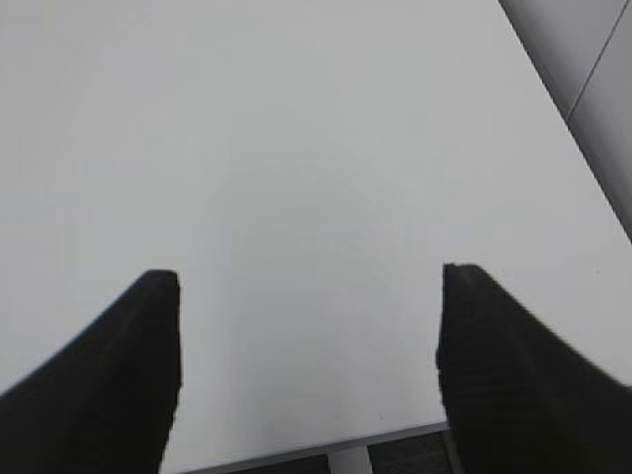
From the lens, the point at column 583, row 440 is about 7.1 cm away.
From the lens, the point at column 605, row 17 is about 39.2 cm away.
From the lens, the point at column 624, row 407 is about 7.7 cm away.
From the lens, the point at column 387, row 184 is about 40.9 cm away.
